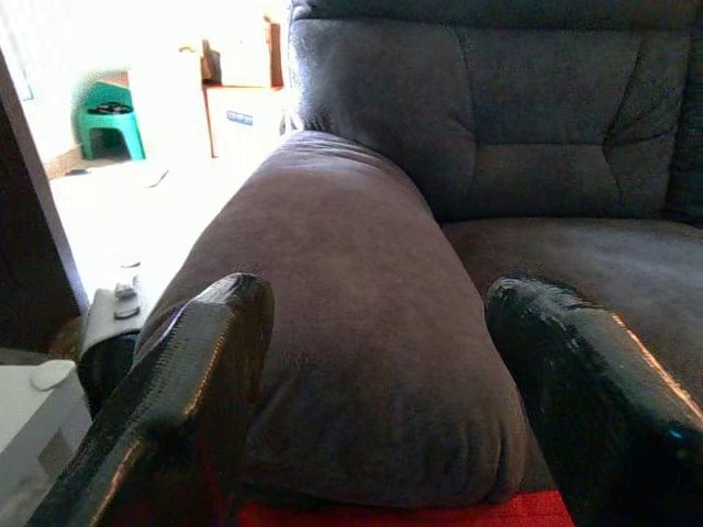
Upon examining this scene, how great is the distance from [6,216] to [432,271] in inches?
35.43

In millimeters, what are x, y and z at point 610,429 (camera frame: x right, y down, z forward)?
(35, 23, 61)

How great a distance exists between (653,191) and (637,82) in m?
0.19

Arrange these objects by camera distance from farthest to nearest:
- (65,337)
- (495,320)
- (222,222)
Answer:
(65,337) → (222,222) → (495,320)

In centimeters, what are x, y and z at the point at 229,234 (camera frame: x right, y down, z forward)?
(-9.9, -2.1, 34.9)

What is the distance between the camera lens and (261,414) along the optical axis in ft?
0.79

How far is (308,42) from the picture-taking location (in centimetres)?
71.4

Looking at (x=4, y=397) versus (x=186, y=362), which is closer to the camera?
(x=186, y=362)

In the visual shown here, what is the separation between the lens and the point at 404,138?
699mm

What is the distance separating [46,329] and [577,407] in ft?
3.83

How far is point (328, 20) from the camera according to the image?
705 mm

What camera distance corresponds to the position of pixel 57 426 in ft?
1.71

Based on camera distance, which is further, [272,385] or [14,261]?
[14,261]

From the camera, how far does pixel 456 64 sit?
0.70 meters

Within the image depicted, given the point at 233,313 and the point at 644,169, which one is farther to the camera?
the point at 644,169

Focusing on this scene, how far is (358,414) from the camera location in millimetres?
245

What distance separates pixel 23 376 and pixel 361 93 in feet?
1.95

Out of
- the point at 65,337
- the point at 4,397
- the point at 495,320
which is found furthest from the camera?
the point at 65,337

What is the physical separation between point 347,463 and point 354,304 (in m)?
0.09

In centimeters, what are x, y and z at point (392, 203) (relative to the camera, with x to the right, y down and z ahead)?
(3.9, -5.9, 46.3)

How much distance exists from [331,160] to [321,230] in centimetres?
22.9

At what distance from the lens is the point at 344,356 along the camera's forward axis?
25.2 centimetres

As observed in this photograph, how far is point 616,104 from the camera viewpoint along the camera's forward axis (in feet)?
2.43
